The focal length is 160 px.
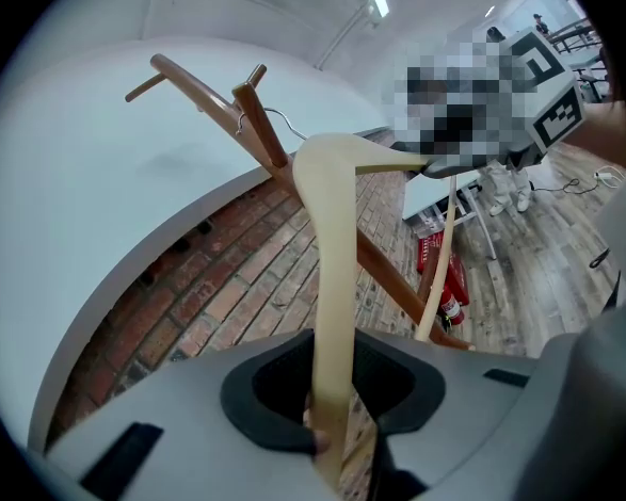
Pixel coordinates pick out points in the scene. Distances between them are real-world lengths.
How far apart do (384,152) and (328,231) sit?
0.118 m

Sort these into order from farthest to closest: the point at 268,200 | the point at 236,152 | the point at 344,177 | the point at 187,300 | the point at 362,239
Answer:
the point at 268,200
the point at 236,152
the point at 187,300
the point at 362,239
the point at 344,177

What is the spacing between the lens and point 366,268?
201 mm

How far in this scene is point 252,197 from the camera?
0.503 meters

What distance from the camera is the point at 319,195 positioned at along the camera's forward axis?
0.358 ft

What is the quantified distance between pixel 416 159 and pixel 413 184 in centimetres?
156.5

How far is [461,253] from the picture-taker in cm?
117.7

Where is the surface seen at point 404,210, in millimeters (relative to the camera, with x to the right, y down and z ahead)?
(721, -321, 1142)

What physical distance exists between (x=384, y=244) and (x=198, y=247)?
80.8 centimetres

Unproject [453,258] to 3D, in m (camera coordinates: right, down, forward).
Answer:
(0.975, 0.052, 0.890)

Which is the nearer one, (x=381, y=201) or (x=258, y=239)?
(x=258, y=239)

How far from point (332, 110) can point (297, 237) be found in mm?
1055

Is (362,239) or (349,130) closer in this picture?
(362,239)

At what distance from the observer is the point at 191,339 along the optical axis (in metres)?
0.285

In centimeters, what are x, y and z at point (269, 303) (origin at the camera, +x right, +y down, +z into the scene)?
(-11.7, 14.0, 41.1)

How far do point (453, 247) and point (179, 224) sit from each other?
1963 millimetres

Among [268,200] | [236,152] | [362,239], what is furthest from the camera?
[268,200]

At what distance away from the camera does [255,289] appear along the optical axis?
0.407m

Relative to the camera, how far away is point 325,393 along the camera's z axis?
0.079 m

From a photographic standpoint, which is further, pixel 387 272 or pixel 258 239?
pixel 258 239

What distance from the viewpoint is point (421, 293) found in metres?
0.215

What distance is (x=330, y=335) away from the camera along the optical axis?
88mm

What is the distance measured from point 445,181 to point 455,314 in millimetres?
935
